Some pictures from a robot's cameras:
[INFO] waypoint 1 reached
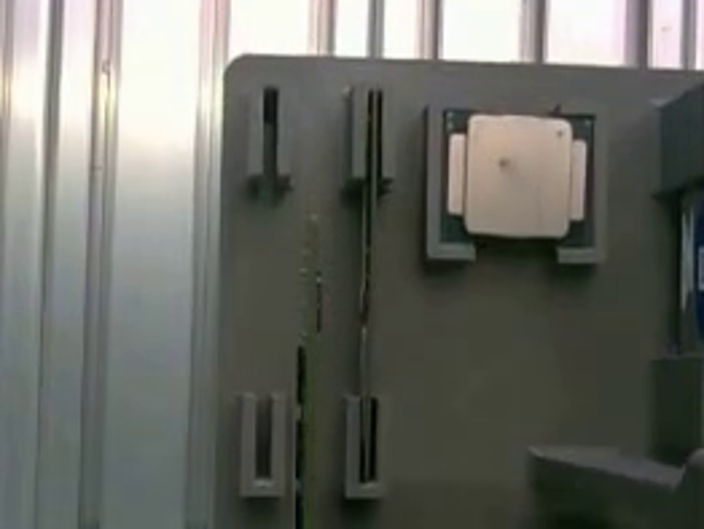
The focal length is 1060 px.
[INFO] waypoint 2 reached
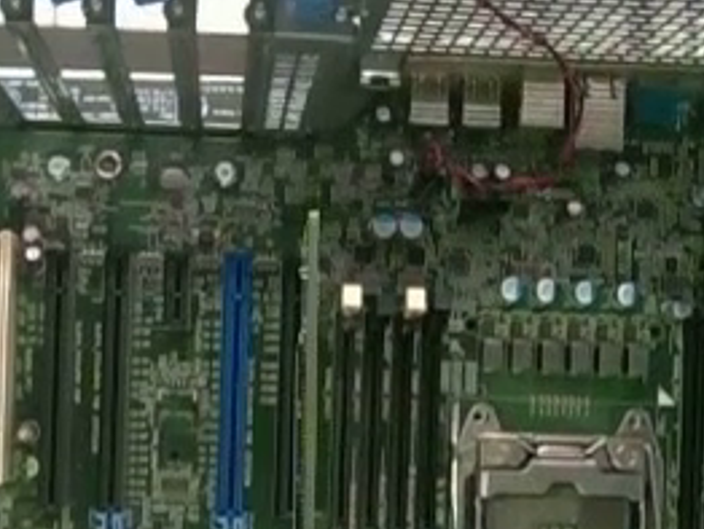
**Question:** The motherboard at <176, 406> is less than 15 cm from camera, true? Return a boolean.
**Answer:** False

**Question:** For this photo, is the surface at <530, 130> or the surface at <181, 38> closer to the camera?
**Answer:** The surface at <181, 38>

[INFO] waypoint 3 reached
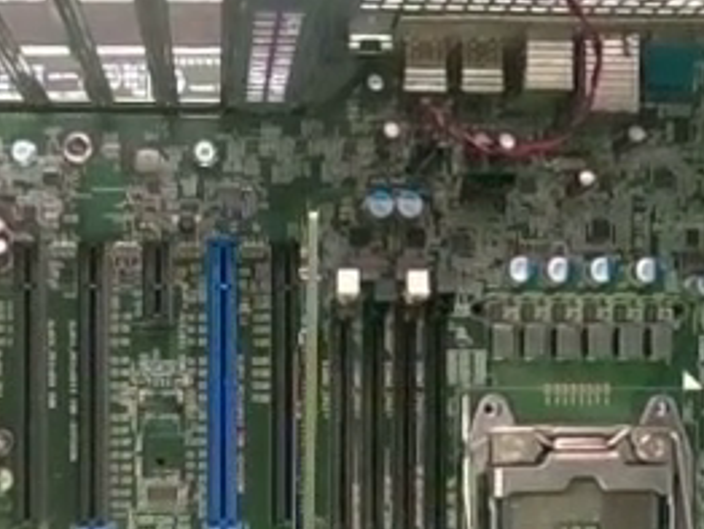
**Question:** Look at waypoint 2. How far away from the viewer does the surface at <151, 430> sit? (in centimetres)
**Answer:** 36.2 cm

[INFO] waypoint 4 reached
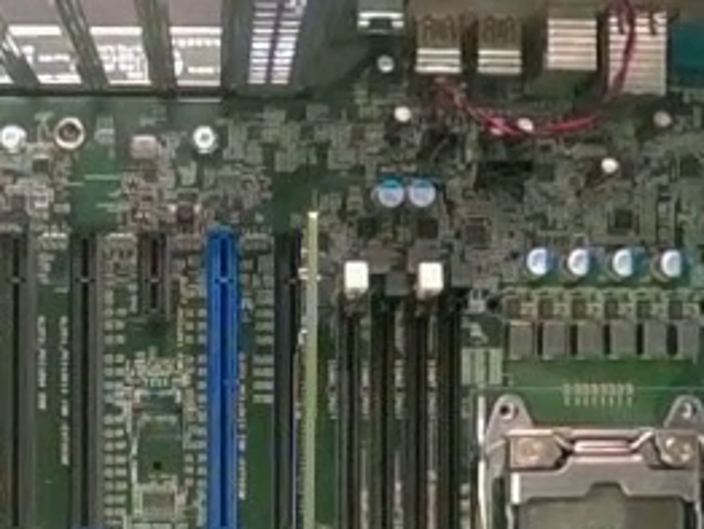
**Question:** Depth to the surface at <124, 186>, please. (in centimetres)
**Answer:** 32.2 cm

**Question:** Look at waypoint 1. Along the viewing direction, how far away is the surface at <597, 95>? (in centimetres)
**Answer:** 41.1 cm

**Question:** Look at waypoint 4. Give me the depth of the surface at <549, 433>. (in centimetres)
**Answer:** 32.6 cm

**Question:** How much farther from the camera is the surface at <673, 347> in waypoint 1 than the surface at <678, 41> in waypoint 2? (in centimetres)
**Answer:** 6.1 cm

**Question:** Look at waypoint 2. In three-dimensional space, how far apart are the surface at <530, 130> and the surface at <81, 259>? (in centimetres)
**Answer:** 15.8 cm

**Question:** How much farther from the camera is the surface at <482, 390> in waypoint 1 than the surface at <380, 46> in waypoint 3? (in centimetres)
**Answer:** 5.6 cm

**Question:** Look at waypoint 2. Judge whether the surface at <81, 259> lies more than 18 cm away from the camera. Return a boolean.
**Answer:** True

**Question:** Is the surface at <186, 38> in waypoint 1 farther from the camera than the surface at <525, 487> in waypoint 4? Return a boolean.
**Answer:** True

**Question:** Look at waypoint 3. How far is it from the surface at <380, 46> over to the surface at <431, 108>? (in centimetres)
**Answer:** 3.0 cm

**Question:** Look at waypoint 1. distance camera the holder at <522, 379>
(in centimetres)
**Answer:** 39.3 cm

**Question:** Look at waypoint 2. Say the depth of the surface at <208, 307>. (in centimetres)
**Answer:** 37.0 cm

